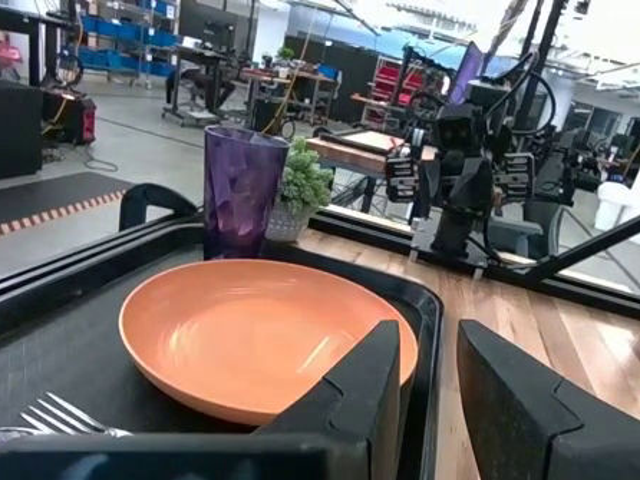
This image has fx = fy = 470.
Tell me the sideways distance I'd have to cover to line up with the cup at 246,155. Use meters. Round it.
left 0.16 meters

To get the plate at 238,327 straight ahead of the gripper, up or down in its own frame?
down

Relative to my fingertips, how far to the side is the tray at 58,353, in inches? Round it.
left 10 inches

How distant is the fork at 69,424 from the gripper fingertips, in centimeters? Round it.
29 centimeters

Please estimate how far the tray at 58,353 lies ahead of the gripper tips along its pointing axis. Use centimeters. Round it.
21 centimeters

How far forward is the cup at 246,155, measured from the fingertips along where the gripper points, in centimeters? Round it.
39 centimeters

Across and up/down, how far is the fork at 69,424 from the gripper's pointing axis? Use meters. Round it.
left 0.21 meters, down 0.14 meters

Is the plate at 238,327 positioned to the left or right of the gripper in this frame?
left

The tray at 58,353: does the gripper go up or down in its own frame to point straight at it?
down

